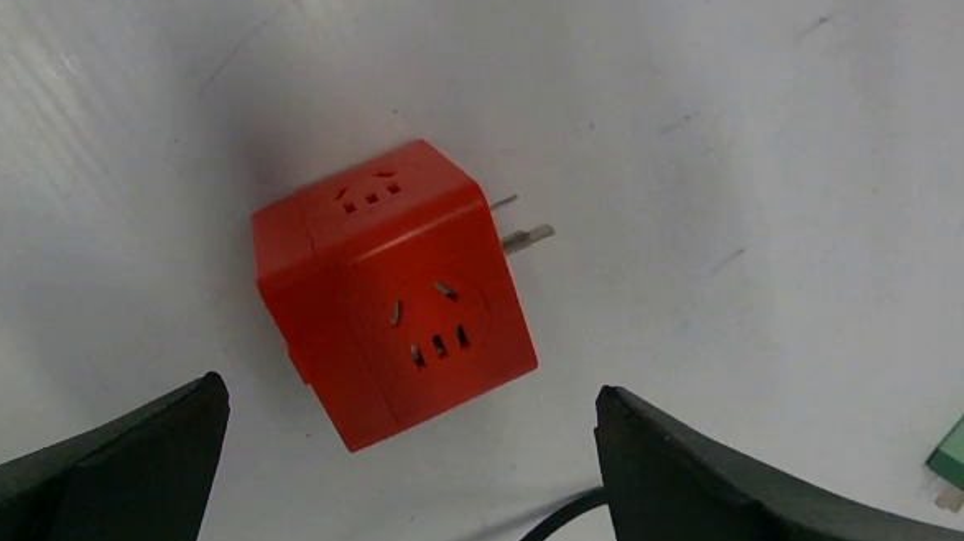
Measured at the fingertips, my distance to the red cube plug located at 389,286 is 0.028 metres.
